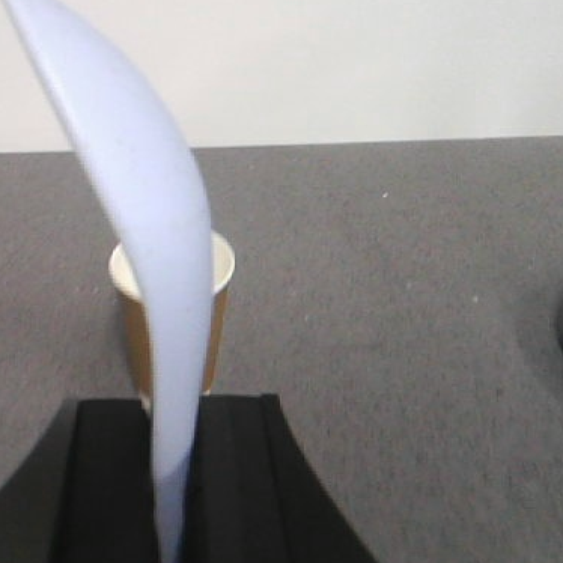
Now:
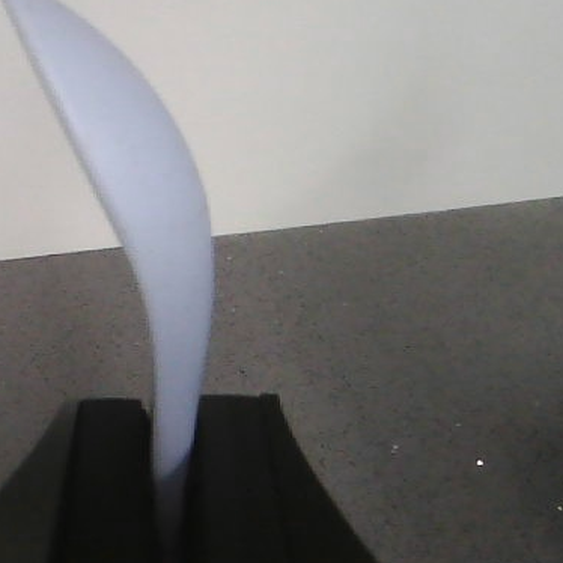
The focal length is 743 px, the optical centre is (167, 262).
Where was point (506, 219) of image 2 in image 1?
[533, 147]
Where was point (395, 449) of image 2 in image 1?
[407, 286]
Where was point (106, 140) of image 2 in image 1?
moved
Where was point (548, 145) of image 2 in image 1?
out of view
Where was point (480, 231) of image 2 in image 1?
[509, 154]
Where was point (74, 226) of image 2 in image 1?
hidden
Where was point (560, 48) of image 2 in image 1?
out of view
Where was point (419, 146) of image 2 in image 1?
[460, 78]
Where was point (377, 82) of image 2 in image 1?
[426, 18]
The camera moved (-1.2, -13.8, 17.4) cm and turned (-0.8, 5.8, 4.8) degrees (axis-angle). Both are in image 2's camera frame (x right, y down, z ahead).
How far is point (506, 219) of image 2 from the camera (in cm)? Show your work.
In image 1: (533, 147)
Lens distortion: small
Corrected for the turn = (533, 147) rotated by (0.8, -5.8, -4.8) degrees = (434, 115)
Parallax in y = 115 − 219 = -104 px
Pixels from centre = 115 − 262 = -147 px
Depth = (focal length × move down − pixels from centre × move ahead) / parallax = (743 × (-13.8) − (-147) × 17.4) / (-104) = (-10253.4 − (-2557.8)) / (-104) = -7695.6 / (-104) = 74.0 cm
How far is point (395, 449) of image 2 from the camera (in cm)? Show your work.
In image 1: (407, 286)
Lens distortion: small
Corrected for the turn = (407, 286) rotated by (0.8, -5.8, -4.8) degrees = (327, 259)
Parallax in y = 259 − 449 = -190 px
Pixels from centre = 259 − 262 = -3 px
Depth = (focal length × move down − pixels from centre × move ahead) / parallax = (743 × (-13.8) − (-3) × 17.4) / (-190) = (-10253.4 − (-52.2)) / (-190) = -10201.2 / (-190) = 53.7 cm
